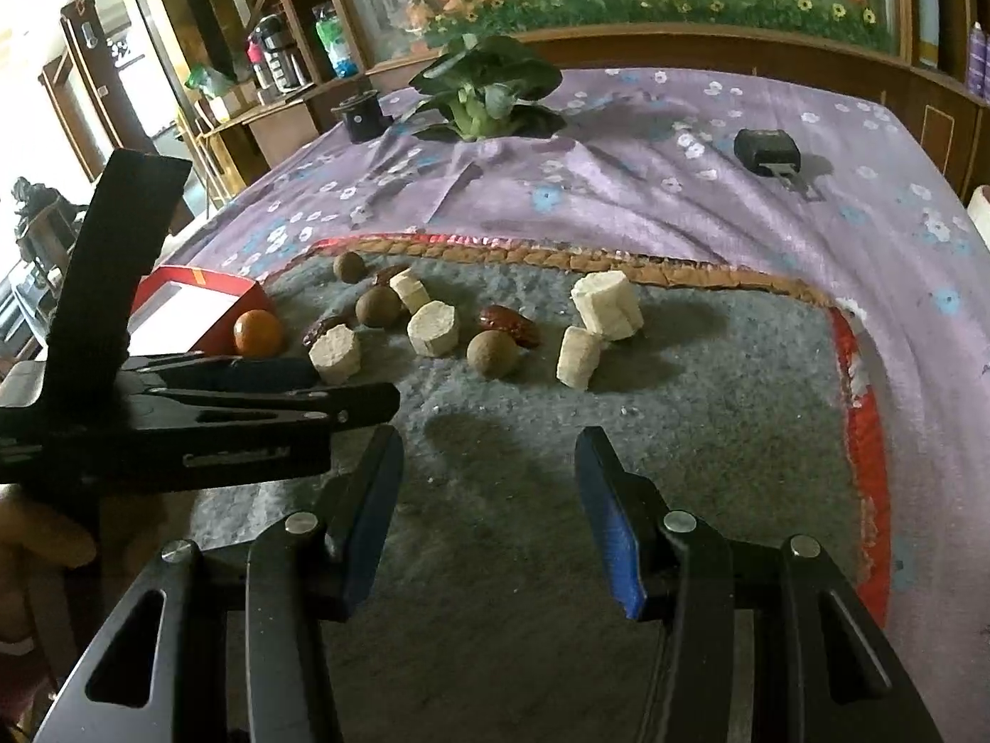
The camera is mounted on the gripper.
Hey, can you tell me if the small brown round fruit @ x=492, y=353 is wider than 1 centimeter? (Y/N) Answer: Y
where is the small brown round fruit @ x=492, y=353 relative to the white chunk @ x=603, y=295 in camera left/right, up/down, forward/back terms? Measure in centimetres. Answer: Left 4.8 centimeters, down 2.6 centimeters, forward 0.9 centimeters
